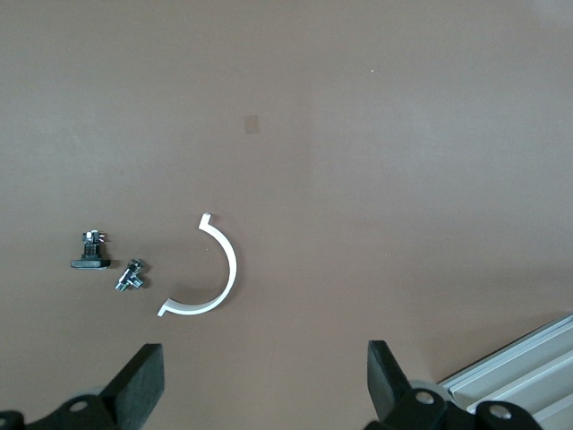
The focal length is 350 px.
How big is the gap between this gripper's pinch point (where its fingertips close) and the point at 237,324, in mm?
470

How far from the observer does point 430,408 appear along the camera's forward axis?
0.324 ft

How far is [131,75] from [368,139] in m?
0.40

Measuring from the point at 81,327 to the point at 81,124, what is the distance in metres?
0.35

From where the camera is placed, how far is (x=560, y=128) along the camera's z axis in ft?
1.86

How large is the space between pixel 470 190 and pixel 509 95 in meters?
0.17

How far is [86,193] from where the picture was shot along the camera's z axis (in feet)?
1.92

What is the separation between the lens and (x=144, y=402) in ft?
0.43

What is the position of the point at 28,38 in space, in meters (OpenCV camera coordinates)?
(-0.420, -0.289, 0.555)

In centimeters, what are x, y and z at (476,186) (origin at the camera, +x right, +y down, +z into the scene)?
(31.5, -5.4, 58.0)

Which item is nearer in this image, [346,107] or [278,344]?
[346,107]

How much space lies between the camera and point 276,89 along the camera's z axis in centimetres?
56.3

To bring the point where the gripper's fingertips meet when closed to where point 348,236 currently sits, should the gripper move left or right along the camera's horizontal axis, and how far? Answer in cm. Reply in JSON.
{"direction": "right", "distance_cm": 11.1}

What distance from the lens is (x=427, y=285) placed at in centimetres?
60.1

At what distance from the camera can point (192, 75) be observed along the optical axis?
22.08 inches

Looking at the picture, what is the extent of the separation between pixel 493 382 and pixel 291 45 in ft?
2.16

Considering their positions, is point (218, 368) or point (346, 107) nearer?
point (346, 107)

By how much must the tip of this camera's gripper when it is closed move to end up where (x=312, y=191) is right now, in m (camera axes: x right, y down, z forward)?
(0.050, -0.109, 0.418)

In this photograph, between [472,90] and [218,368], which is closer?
[472,90]

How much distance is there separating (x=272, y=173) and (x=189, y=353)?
13.87 inches

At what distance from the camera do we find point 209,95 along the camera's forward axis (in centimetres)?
56.4

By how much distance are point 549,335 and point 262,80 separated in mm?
649

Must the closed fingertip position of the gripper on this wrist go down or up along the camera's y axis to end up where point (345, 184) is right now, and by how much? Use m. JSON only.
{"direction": "up", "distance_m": 0.119}

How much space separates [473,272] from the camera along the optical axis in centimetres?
59.8

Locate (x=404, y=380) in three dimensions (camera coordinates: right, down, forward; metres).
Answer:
(0.039, 0.055, 0.117)
